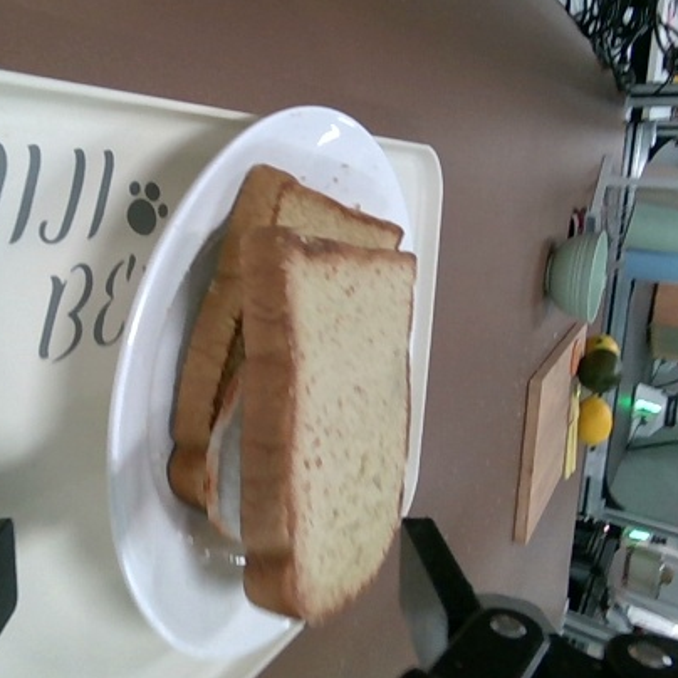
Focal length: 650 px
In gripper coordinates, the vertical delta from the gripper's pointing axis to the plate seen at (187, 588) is 64 millimeters down.
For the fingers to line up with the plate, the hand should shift 15 millimeters left.
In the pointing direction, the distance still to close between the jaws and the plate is 85 millimeters.
